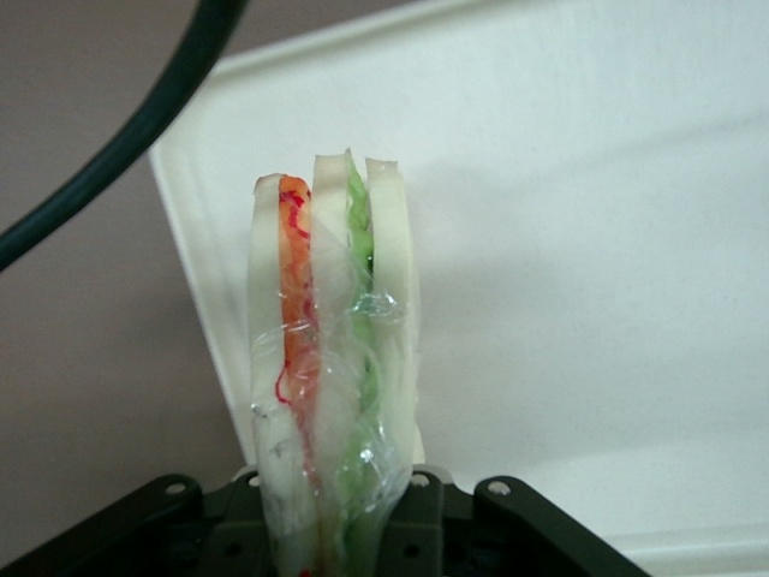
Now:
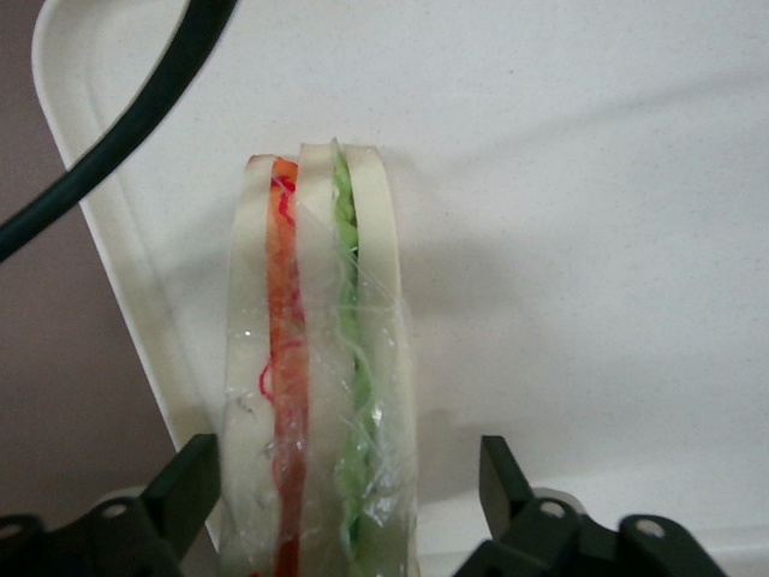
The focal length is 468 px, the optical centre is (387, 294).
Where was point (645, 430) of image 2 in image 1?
[644, 441]
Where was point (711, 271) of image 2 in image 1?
[696, 308]
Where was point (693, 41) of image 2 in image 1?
[676, 129]
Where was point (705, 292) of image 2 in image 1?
[692, 325]
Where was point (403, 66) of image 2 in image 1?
[446, 143]
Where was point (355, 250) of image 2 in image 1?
moved
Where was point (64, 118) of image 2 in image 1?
[168, 178]
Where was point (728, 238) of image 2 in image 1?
[709, 282]
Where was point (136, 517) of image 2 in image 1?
on the gripper
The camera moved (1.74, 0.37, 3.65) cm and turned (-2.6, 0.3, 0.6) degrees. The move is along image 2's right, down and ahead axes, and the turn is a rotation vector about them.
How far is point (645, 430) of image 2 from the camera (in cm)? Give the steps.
In image 1: (644, 441)
Lens distortion: small
With the camera's turn undone = (644, 441) rotated by (2.6, -0.3, -0.6) degrees = (639, 415)
Shift in y = 415 - 430 = -15 px
Pixels from centre = 415 - 294 = 121 px
Depth = (focal length · move down - pixels from centre · move ahead) / shift = (468 · 0.37 - 121 · 3.65) / (-15) = (173.16 - 441.65) / (-15) = -268.49 / (-15) = 17.9 cm
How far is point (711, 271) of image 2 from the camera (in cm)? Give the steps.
In image 1: (696, 308)
Lens distortion: small
With the camera's turn undone = (696, 308) rotated by (2.6, -0.3, -0.6) degrees = (692, 284)
Shift in x = 692 - 711 = -19 px
Pixels from centre = 692 - 387 = 305 px
Depth = (focal length · move right - pixels from centre · move ahead) / shift = (468 · 1.74 - 305 · 3.65) / (-19) = (814.32 - 1113.25) / (-19) = -298.93 / (-19) = 15.7 cm
